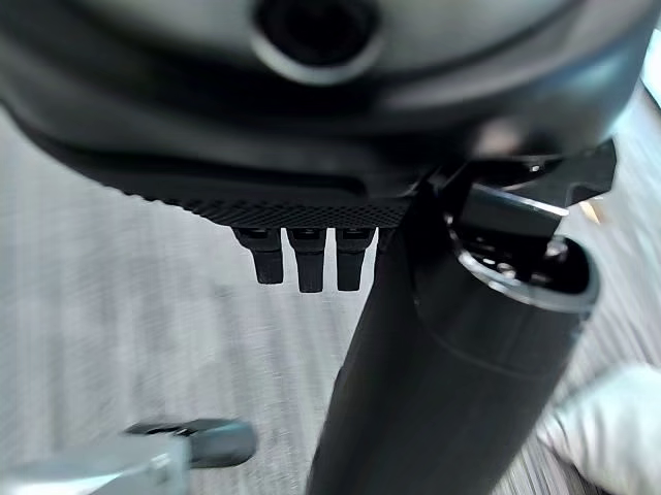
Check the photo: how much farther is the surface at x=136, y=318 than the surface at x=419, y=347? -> 489 millimetres
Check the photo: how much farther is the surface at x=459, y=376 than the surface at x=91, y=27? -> 26 millimetres
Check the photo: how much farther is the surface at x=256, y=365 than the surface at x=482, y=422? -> 512 millimetres
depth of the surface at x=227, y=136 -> 53 millimetres
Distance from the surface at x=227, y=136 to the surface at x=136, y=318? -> 629 millimetres
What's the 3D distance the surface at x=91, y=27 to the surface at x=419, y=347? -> 77 millimetres
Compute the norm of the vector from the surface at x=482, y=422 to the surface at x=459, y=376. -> 14 millimetres
